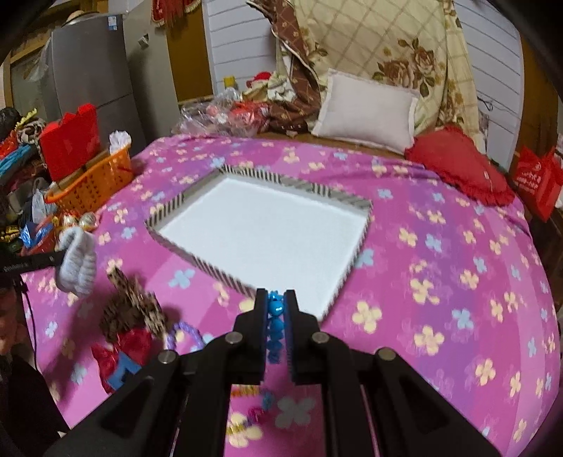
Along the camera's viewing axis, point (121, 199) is 49.3 centimeters out.
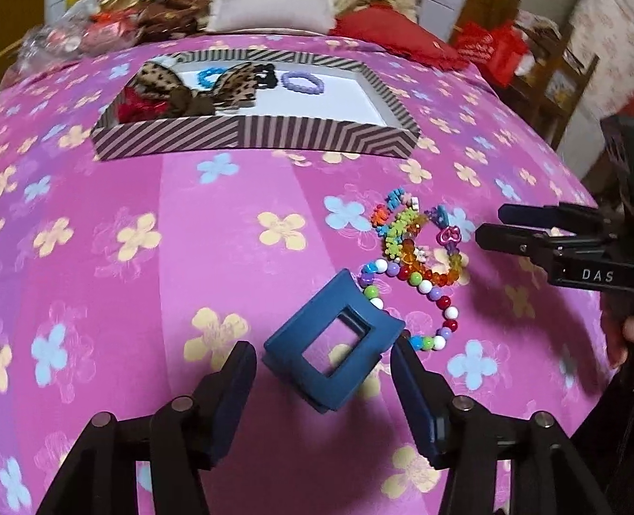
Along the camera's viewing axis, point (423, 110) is 40.6 centimeters out.
